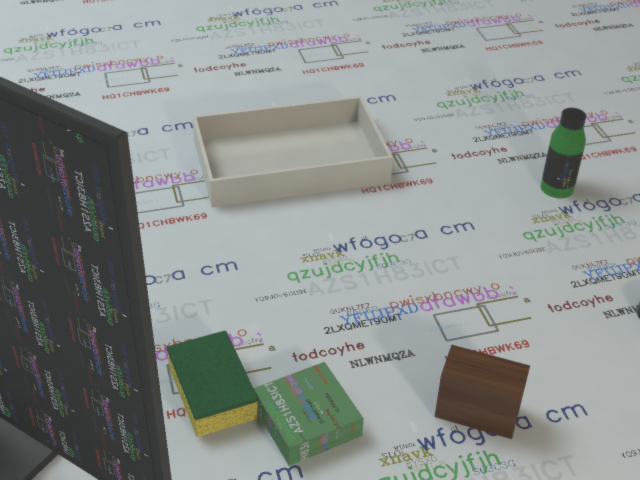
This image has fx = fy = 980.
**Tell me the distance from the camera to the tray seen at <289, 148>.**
1.312 m

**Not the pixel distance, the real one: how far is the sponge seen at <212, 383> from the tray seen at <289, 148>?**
0.444 m

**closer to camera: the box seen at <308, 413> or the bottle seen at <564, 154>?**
the box

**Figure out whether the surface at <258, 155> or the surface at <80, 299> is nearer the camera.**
the surface at <80, 299>

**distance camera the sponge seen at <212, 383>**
0.961 m

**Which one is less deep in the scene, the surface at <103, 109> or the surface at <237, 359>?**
the surface at <237, 359>

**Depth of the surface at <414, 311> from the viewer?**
1.089 m

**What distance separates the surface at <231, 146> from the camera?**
1.312 m

